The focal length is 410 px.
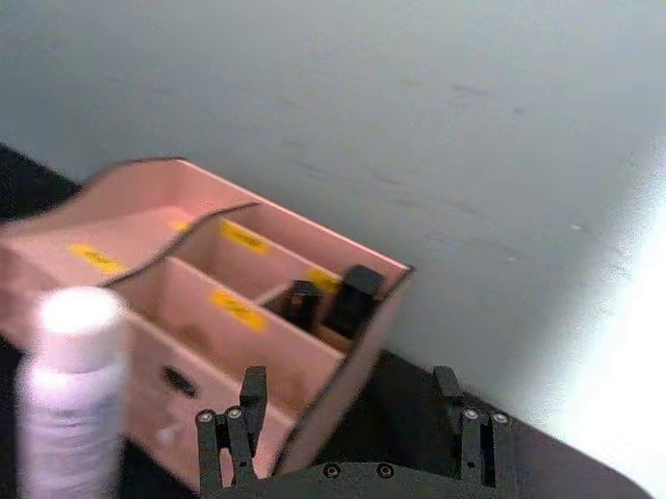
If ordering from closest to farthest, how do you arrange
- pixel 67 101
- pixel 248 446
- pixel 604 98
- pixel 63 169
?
pixel 248 446 < pixel 604 98 < pixel 67 101 < pixel 63 169

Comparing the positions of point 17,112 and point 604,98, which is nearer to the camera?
point 604,98

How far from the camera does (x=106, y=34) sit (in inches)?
20.81

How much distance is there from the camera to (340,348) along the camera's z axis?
295 mm

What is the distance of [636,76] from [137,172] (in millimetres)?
443

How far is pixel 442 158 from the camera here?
1.329 feet

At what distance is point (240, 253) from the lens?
0.363 meters

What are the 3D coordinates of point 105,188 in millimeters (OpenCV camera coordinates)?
(-206, -56, 372)

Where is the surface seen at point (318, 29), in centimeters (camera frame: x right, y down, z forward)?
(-1.2, -22.5, 41.6)

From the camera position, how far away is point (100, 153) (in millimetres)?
596

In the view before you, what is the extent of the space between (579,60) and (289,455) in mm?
374

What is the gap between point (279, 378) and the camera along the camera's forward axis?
0.300 metres

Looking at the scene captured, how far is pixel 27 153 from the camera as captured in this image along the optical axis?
0.662 m

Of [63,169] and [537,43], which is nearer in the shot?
[537,43]

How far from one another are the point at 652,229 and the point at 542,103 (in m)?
0.145

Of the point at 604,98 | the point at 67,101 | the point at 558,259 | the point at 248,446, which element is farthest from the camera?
the point at 67,101

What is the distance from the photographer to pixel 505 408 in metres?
0.453

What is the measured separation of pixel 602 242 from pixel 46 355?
0.423 metres

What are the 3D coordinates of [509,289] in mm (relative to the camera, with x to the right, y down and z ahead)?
(182, 41, 416)

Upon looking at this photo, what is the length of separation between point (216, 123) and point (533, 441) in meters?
0.497

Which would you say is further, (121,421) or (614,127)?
(614,127)

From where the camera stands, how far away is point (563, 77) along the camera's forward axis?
346 mm

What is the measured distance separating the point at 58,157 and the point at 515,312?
685mm
